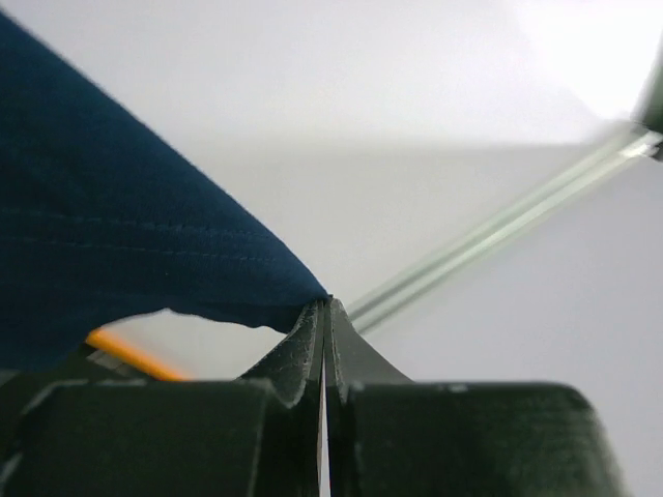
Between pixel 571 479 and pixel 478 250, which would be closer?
pixel 571 479

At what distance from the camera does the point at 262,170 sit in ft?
1.043

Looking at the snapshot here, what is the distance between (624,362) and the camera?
395 mm

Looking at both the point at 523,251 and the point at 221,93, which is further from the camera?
the point at 523,251

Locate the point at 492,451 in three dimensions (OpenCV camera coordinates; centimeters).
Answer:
(1.2, 1.5, 3.1)

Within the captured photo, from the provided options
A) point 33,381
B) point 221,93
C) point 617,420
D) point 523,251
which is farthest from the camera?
point 523,251

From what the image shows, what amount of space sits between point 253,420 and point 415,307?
0.477 m

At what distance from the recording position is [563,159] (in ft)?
1.706

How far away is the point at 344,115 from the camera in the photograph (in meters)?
0.322

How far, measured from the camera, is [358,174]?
1.215 feet

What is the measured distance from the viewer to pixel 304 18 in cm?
25.7

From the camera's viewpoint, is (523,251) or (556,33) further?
(523,251)

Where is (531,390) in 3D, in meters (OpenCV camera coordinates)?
(0.017, 0.012, 0.034)

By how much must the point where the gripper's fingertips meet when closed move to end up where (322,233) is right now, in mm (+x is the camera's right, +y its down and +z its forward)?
(-5, -36, 248)

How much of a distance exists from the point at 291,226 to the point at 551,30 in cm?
29.9

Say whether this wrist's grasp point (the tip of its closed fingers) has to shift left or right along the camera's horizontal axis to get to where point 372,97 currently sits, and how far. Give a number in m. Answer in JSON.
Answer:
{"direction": "right", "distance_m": 0.036}

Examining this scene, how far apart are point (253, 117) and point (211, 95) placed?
0.109 ft

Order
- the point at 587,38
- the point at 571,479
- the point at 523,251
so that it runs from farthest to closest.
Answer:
the point at 523,251 > the point at 587,38 > the point at 571,479

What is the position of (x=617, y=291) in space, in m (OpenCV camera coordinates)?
(0.311, 0.045, 0.432)

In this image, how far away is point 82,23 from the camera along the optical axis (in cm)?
20.6

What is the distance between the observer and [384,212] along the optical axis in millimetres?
422

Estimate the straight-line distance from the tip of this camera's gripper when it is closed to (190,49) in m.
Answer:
0.184

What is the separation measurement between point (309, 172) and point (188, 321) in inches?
7.27

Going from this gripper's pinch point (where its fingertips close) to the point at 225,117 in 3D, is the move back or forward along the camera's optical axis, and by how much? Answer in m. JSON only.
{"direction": "forward", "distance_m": 0.126}

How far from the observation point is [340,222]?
399 millimetres

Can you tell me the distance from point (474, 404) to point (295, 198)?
1.071 ft

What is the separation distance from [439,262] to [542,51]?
0.247m
